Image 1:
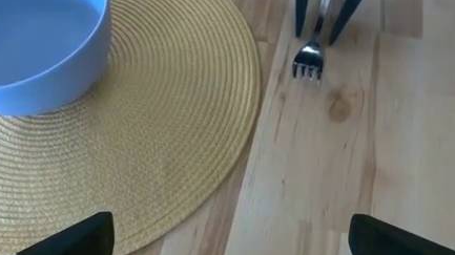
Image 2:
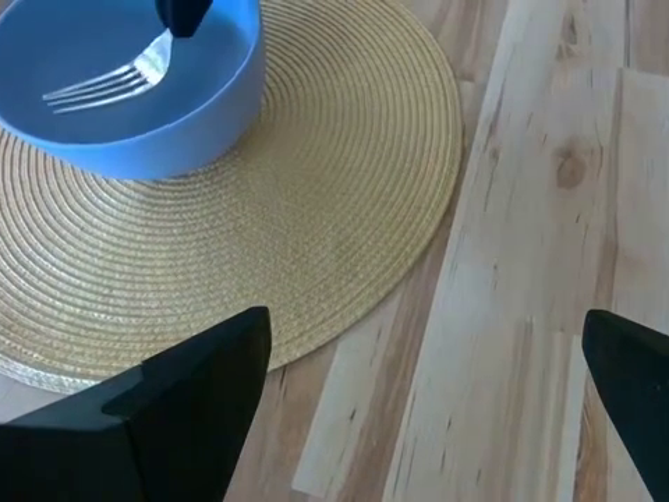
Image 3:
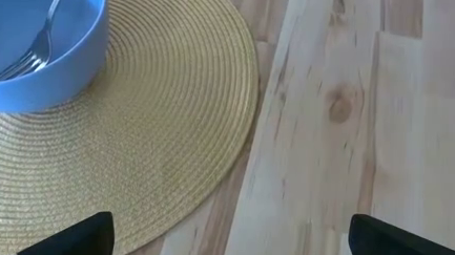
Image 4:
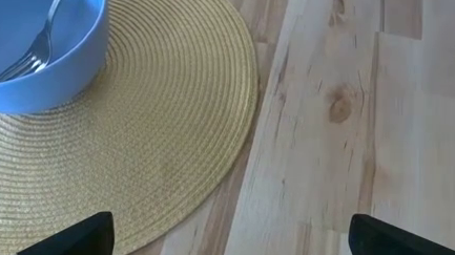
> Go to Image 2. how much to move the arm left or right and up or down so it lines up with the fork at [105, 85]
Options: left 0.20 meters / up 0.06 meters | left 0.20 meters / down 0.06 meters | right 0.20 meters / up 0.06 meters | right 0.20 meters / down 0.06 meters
left 0.20 meters / up 0.06 meters
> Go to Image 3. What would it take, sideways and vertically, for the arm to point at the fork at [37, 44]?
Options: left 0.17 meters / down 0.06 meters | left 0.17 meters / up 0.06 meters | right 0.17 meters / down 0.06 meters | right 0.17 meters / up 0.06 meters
left 0.17 meters / up 0.06 meters
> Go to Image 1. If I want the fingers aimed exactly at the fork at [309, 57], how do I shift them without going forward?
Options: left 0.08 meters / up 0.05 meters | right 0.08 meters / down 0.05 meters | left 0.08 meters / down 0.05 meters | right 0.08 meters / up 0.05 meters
right 0.08 meters / up 0.05 meters
